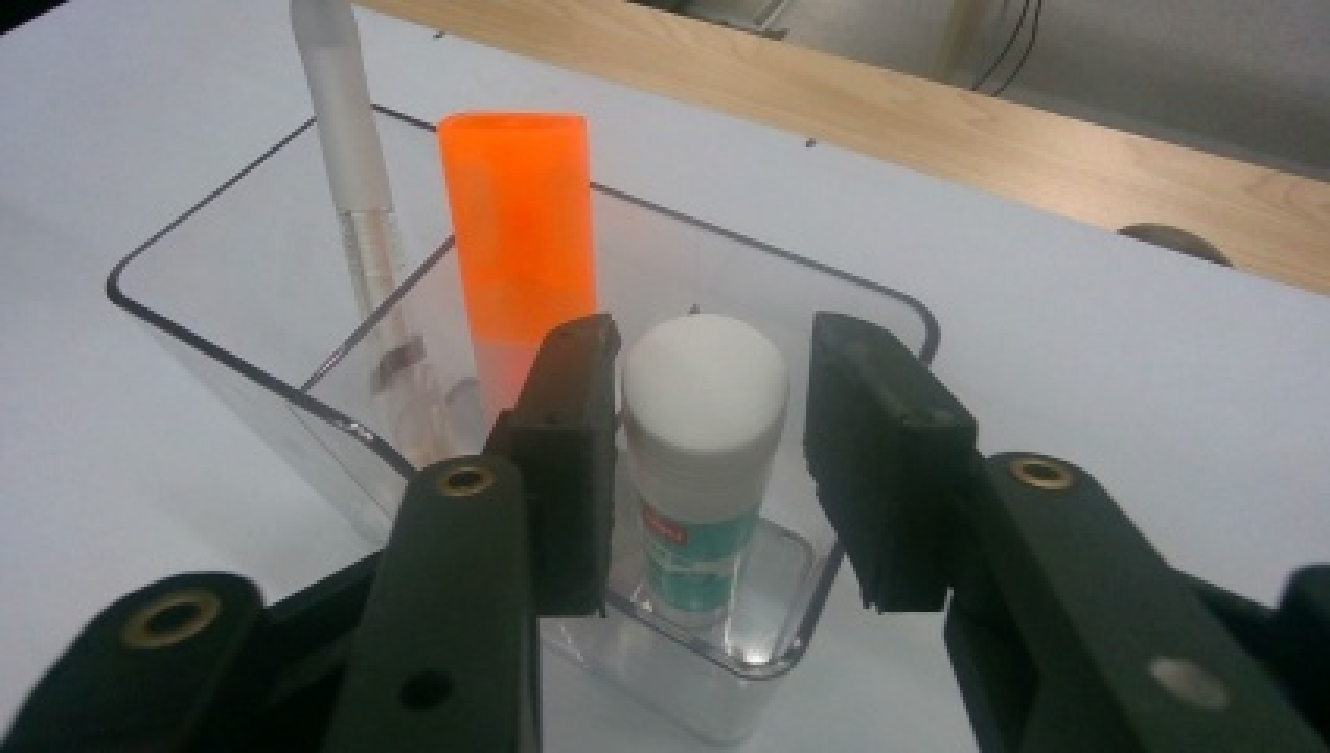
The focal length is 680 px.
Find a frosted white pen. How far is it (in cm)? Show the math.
Position in the image: (343, 105)
Endpoints: (323, 159), (378, 146)
Size in the image = √((378 - 323)² + (159 - 146)²) = 57 px
Real size ≈ 1.1 cm
Distance = focal length × real size / size in the image = 680 × 1.1 / 57 = 13.1 cm
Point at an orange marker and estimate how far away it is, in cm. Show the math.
Position in the image: (516, 155)
Endpoints: (463, 269), (590, 248)
Size in the image = √((590 - 463)² + (269 - 248)²) = 129 px
Real size ≈ 2.3 cm
Distance = focal length × real size / size in the image = 680 × 2.3 / 129 = 12.1 cm
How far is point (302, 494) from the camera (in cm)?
20.3
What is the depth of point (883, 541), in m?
0.076
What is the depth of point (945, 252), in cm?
25.4
